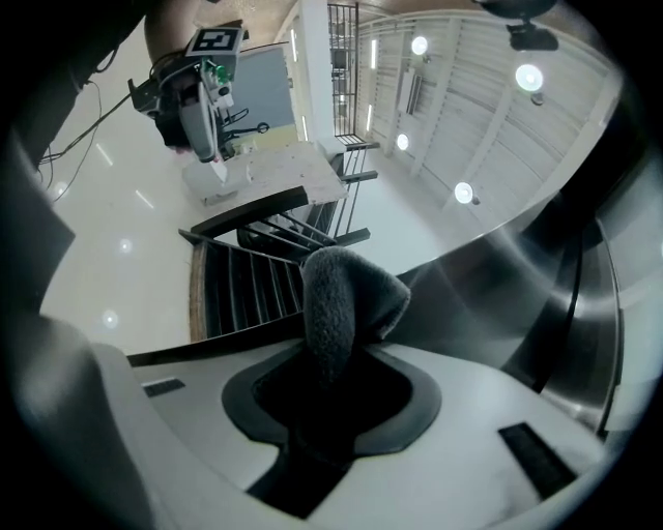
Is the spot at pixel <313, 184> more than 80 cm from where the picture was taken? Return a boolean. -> true
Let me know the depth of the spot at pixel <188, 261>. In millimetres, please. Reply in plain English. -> Looking through the camera, the spot at pixel <188, 261> is about 1183 mm away.
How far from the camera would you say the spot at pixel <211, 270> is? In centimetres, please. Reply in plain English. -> Along the camera's viewing axis, the spot at pixel <211, 270> is 133.1 cm out.
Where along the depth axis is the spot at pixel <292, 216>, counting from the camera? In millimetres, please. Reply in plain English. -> The spot at pixel <292, 216> is at a depth of 1752 mm.
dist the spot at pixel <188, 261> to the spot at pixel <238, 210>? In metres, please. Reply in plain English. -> The spot at pixel <188, 261> and the spot at pixel <238, 210> are 0.707 m apart.
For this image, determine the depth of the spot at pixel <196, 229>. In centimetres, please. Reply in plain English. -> From where the picture was taken, the spot at pixel <196, 229> is about 133.3 cm away.
